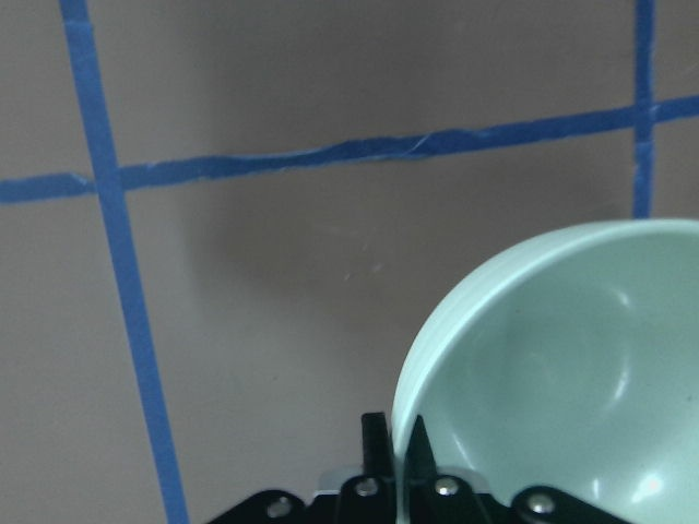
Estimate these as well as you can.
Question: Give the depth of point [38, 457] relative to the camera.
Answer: 22.8cm

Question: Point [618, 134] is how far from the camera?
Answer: 23.7cm

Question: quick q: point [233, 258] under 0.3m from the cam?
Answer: Yes

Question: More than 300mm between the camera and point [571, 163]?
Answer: No

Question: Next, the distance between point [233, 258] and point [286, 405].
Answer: 7.4cm

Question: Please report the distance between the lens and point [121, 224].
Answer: 21.2cm

